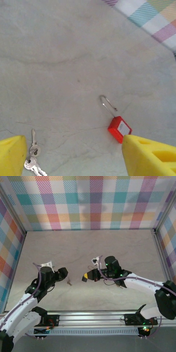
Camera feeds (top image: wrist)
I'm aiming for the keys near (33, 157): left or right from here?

left

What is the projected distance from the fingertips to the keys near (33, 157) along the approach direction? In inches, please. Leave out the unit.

2.9

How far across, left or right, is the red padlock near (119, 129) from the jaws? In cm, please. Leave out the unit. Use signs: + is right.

9.6

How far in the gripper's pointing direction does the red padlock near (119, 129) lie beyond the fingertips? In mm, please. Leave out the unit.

163

